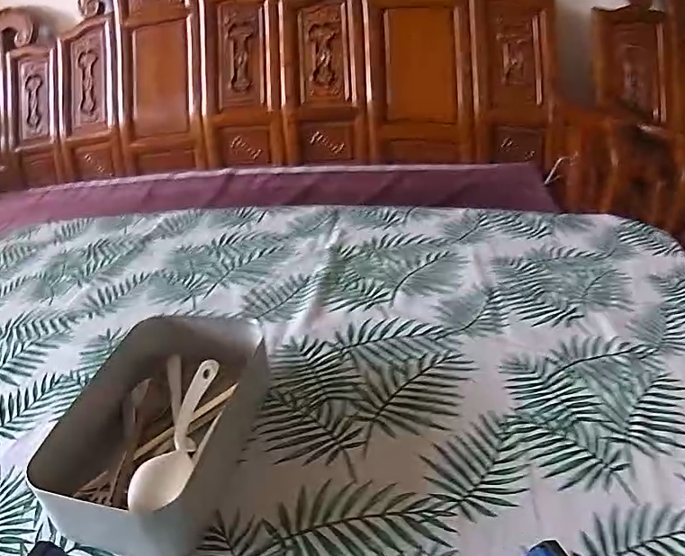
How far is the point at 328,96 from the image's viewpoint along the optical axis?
1.389 m

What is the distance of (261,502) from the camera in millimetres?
347

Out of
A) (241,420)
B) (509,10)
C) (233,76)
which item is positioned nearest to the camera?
(241,420)

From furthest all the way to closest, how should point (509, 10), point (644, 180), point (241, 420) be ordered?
point (509, 10) > point (644, 180) > point (241, 420)

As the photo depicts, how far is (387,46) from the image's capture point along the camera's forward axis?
1334 millimetres

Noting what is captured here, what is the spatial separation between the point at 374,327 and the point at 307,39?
42.47 inches

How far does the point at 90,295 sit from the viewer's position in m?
0.629

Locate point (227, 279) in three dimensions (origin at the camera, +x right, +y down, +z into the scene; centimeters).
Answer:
(-13.2, 0.0, 63.5)

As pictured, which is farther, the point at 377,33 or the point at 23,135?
the point at 23,135

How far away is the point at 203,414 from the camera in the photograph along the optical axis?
417mm

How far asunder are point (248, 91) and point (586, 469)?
1.303m

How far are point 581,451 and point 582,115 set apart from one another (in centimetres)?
80.3

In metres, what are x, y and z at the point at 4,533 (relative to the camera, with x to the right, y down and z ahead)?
(-0.247, 0.175, 0.317)

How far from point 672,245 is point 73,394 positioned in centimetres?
78.6

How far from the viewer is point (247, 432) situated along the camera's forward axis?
1.318 feet

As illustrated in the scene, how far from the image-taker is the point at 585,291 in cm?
58.5

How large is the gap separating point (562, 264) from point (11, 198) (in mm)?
1571

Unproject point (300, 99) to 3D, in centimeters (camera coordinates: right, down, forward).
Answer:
(-10.2, -47.2, 140.1)

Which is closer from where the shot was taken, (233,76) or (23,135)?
(233,76)

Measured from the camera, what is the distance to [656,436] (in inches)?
15.15

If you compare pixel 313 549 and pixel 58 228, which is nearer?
pixel 313 549

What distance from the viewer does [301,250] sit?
69.3 centimetres

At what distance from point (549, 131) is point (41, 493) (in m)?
1.333
